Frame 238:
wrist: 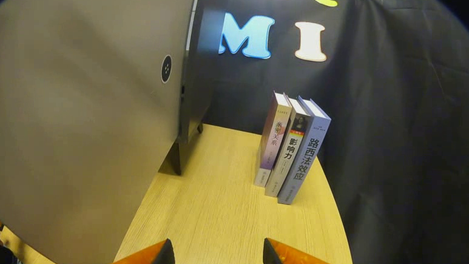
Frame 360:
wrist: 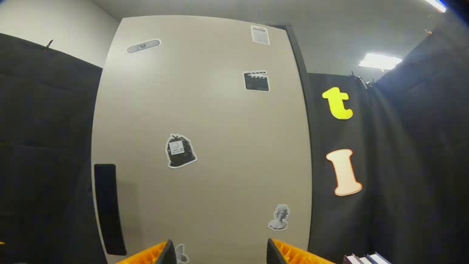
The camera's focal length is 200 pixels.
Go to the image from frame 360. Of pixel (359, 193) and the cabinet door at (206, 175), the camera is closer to the cabinet door at (206, 175).
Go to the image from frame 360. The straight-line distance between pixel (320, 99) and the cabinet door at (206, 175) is 116.9 cm.
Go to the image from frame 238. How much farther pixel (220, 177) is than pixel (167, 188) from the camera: 4.5 cm.
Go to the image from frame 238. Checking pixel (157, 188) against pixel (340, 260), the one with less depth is pixel (340, 260).
